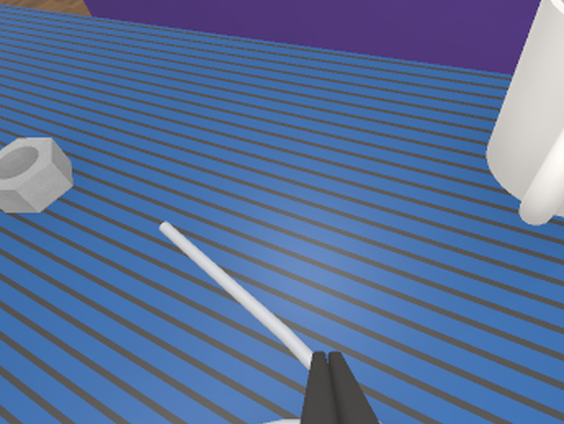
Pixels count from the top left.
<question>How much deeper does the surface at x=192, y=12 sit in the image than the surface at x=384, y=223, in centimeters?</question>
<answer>~45.4 centimeters</answer>
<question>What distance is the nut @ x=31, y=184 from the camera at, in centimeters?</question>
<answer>~19.9 centimeters</answer>
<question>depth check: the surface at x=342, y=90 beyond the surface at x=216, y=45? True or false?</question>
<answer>False</answer>
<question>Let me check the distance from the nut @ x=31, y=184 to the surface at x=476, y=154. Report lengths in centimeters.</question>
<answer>~22.8 centimeters</answer>
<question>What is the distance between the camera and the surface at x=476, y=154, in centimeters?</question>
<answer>~19.0 centimeters</answer>
